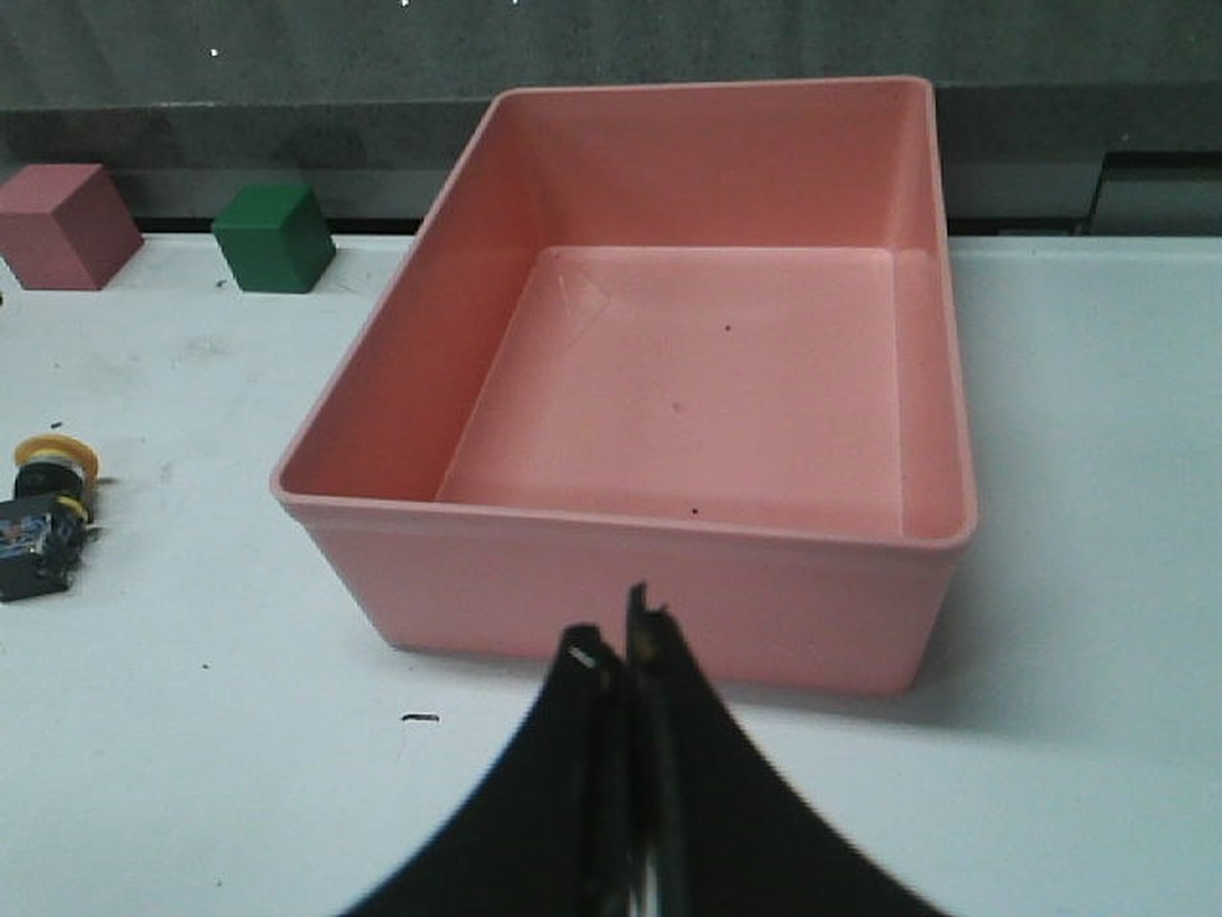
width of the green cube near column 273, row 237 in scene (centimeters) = 6.4
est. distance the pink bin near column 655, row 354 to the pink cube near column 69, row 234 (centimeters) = 39.4
